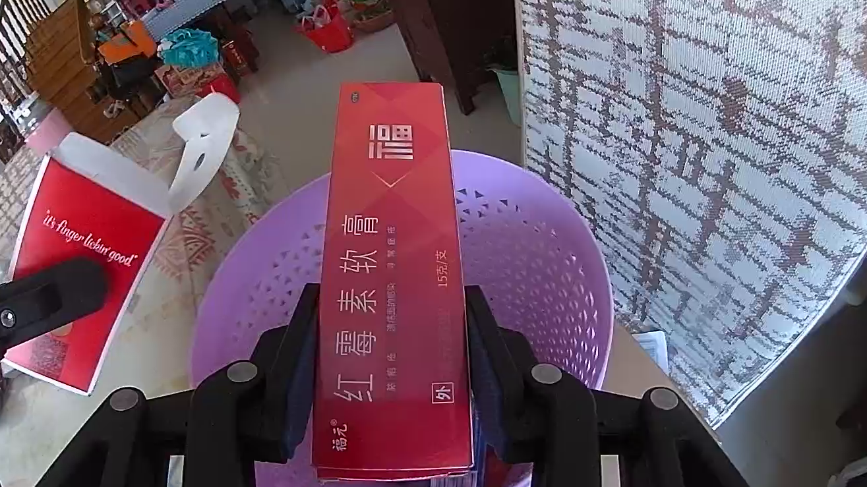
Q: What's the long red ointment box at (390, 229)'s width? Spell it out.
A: Four centimetres
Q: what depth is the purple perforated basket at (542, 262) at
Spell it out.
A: Twenty-three centimetres
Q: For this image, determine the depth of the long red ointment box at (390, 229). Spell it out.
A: Twelve centimetres
